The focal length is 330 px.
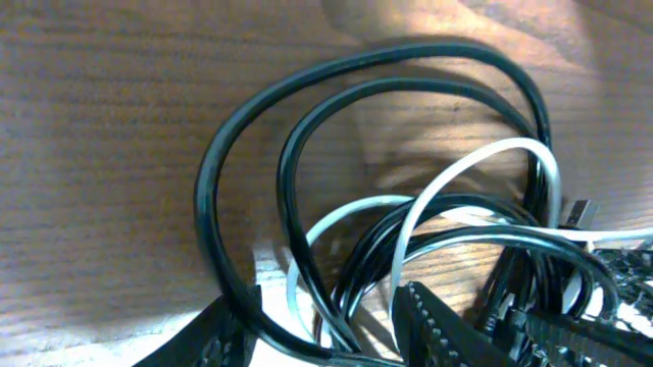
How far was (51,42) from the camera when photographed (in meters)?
0.074

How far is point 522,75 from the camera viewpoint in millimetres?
120

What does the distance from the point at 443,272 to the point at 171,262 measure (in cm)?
9.6

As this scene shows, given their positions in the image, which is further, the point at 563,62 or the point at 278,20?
the point at 563,62

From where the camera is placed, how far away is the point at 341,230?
108mm

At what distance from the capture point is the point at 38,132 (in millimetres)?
76

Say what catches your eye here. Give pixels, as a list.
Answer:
- white cord [459,167]

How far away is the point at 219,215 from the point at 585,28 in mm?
153

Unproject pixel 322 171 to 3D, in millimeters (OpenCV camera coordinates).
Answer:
(-2, -4, 103)

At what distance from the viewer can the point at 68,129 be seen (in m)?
0.078

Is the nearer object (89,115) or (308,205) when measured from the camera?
(89,115)

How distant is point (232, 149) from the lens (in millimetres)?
92

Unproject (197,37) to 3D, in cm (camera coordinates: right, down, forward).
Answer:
(-3.4, -3.7, 8.4)

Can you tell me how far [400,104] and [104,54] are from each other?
3.23 inches

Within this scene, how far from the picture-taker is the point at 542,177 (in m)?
0.128

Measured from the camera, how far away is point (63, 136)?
0.256 ft

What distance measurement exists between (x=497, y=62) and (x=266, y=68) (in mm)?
81

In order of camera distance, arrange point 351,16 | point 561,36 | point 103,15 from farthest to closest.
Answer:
point 561,36 → point 351,16 → point 103,15
